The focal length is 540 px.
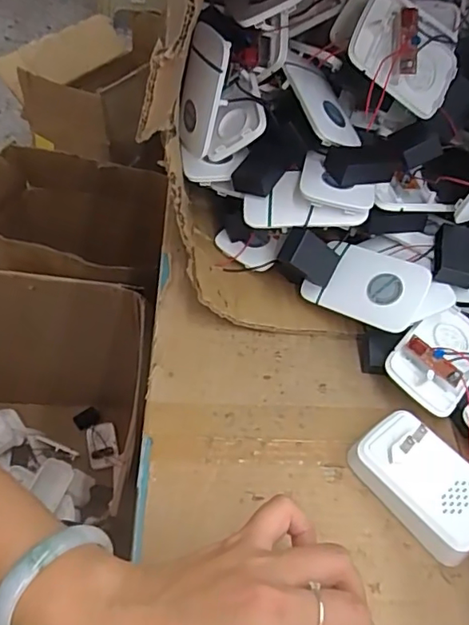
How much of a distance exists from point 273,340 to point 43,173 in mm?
993

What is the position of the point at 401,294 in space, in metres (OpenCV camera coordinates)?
(0.125, -0.014, 0.403)

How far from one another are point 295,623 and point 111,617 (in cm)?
8.0

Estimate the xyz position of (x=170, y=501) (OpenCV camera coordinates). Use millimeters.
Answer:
(-40, 119, 351)

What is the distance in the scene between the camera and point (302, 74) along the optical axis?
434 millimetres

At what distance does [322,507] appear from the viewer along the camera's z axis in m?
0.359

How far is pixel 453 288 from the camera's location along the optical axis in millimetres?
420

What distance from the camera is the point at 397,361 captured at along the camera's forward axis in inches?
15.54

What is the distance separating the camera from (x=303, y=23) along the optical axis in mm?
463

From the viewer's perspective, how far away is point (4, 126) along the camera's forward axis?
1.833 meters

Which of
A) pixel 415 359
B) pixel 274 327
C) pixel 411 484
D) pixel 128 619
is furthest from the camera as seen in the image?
pixel 274 327

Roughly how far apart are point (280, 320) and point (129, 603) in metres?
0.245

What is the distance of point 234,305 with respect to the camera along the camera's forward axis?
1.433 feet

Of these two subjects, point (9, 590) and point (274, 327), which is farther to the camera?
point (274, 327)

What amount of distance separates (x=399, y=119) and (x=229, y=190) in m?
0.164

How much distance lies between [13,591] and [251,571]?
110 mm

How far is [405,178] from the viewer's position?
0.430 metres

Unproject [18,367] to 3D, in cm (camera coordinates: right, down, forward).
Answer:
(-43.1, 10.9, 110.9)

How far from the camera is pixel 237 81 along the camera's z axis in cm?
44.5

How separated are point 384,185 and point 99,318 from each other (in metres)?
0.683

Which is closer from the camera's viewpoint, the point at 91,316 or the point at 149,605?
the point at 149,605

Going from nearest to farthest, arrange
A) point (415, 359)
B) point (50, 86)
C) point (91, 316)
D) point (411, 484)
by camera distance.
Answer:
point (411, 484) → point (415, 359) → point (91, 316) → point (50, 86)
